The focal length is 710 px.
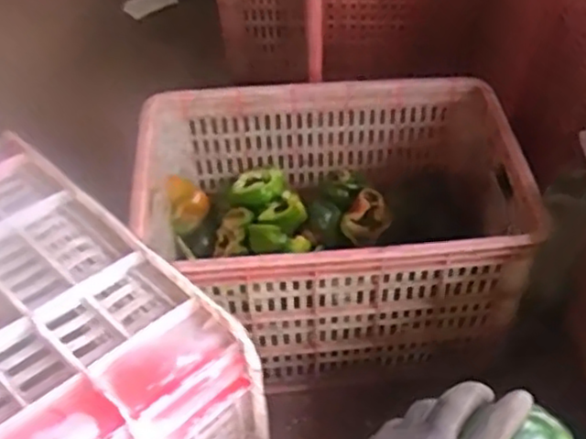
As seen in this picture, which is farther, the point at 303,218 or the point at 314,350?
the point at 303,218

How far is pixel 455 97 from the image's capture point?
3.879 feet

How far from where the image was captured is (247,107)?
3.979ft

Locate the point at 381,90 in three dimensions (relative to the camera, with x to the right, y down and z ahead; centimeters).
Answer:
(14.7, -21.2, 118.6)

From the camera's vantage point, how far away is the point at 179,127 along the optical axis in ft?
4.03

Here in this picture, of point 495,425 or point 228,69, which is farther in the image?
point 228,69

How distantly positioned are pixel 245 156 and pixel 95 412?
34.13 inches

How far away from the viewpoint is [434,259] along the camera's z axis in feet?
2.85

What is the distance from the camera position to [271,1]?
1.88 meters

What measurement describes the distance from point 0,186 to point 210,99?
606mm

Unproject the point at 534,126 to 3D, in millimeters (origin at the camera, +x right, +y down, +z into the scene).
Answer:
(445, -171, 1291)

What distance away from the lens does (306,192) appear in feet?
4.30

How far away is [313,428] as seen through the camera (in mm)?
1033

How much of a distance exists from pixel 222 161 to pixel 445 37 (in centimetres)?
83.2

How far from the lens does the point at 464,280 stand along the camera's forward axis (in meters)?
0.92

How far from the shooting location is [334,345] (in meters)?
0.99

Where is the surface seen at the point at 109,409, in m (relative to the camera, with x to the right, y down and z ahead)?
(-0.112, 0.116, 0.437)

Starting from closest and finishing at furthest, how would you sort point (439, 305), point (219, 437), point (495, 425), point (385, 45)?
1. point (495, 425)
2. point (219, 437)
3. point (439, 305)
4. point (385, 45)

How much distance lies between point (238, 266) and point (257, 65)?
1.21 meters

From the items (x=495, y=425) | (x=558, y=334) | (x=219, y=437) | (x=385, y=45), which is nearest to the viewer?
(x=495, y=425)

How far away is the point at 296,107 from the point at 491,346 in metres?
0.51

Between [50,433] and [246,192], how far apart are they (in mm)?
778

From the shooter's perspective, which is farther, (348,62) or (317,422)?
(348,62)
